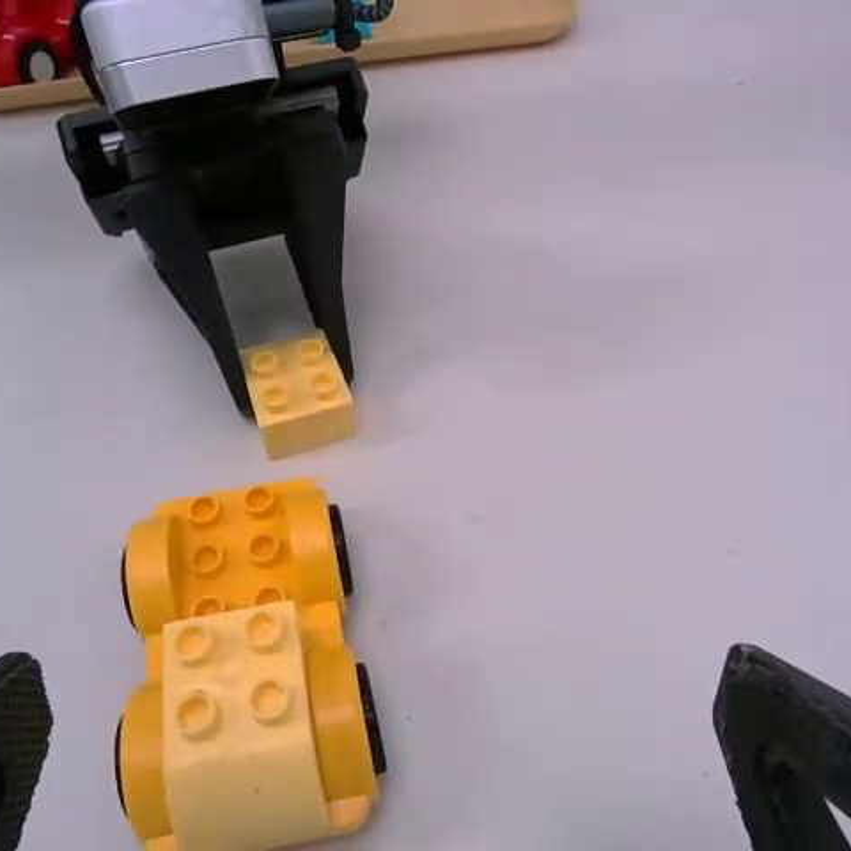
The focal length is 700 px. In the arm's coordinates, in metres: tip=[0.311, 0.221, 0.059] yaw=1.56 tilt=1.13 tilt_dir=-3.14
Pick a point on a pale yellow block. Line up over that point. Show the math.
Pale yellow block: pixel (240, 752)
Where the gripper would land: (392, 824)
Offset right in the image ~ -0.031 m
Offset up in the image ~ 0.007 m
Image right, in the arm's axes = (cos(yaw), sin(yaw)) = (cos(1.56), sin(1.56)) = (0.011, 1.000)
Image up, in the arm's axes = (-sin(yaw), cos(yaw)) = (-1.000, 0.011)
Move = offset right * image right + offset up * image up = -0.031 * (0.011, 1.000) + 0.007 * (-1.000, 0.011) = (-0.007, -0.031) m
Goal = tip + move = (0.311, 0.221) + (-0.007, -0.031) = (0.304, 0.190) m
Length of the move = sqrt((-0.007)**2 + (-0.031)**2) = 0.032 m
Lined up before moving (within 0.02 m)? 0.032 >= 0.02, so no
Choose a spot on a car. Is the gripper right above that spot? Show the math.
Car: pixel (7, 43)
Where the gripper would land: (392, 824)
Offset right in the image ~ -0.204 m
Offset up in the image ~ 0.372 m
Image right, in the arm's axes = (cos(yaw), sin(yaw)) = (cos(1.56), sin(1.56)) = (0.011, 1.000)
Image up, in the arm's axes = (-sin(yaw), cos(yaw)) = (-1.000, 0.011)
Move = offset right * image right + offset up * image up = -0.204 * (0.011, 1.000) + 0.372 * (-1.000, 0.011) = (-0.374, -0.200) m
Goal = tip + move = (0.311, 0.221) + (-0.374, -0.200) = (-0.063, 0.021) m
Length of the move = sqrt((-0.374)**2 + (-0.200)**2) = 0.424 m
Lined up (within 0.02 m)? 0.424 >= 0.02, so no
